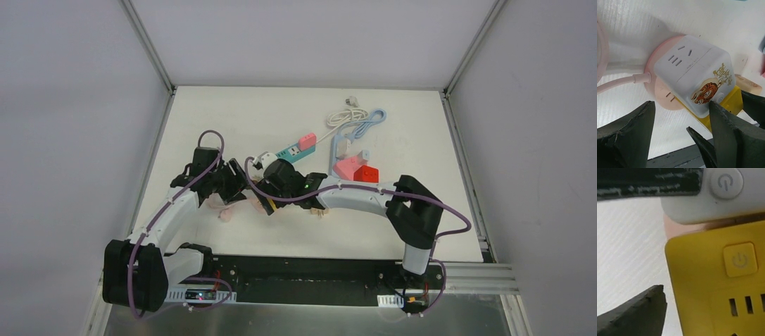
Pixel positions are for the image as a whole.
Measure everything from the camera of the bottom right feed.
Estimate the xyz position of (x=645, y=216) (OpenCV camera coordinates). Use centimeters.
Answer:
(-2.4, -2.5, 22.1)

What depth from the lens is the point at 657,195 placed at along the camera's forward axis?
97mm

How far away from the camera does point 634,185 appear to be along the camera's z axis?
0.089 m

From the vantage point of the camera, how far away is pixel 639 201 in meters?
0.221

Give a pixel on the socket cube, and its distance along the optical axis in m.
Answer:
(756, 181), 0.111 m

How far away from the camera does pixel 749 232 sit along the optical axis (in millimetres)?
113

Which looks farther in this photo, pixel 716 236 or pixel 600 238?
pixel 600 238

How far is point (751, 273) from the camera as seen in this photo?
0.378ft

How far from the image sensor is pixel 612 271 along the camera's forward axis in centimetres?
23.4

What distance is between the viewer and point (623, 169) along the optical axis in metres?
0.087

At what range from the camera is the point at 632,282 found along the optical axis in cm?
23.0

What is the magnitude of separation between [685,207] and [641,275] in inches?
4.55

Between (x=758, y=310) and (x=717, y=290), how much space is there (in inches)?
0.71

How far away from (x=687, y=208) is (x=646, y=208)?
0.103 metres

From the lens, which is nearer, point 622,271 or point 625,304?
point 625,304

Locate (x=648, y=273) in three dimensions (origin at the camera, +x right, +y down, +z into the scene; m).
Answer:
(-0.022, 0.015, 0.226)

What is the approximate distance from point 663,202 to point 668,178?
0.026 m
